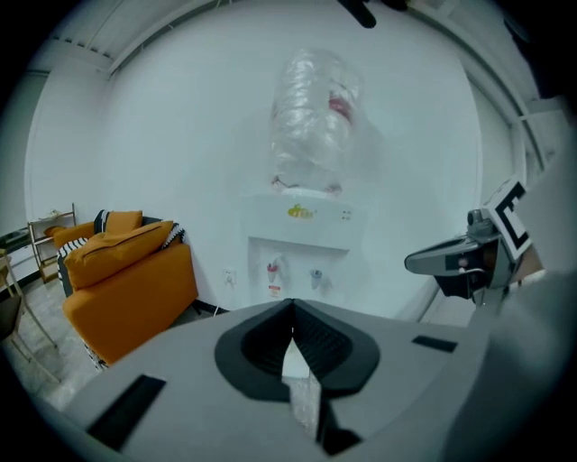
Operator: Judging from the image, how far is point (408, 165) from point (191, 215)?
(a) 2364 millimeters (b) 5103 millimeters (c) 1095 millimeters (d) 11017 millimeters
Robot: (c) 1095 millimeters
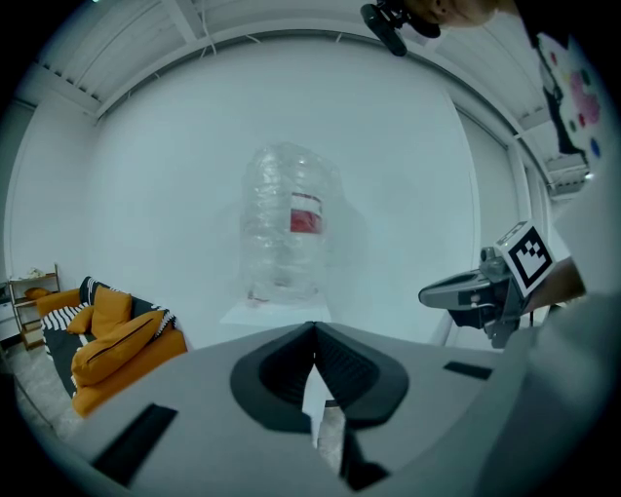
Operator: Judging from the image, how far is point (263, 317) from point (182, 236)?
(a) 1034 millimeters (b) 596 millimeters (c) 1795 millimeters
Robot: (b) 596 millimeters
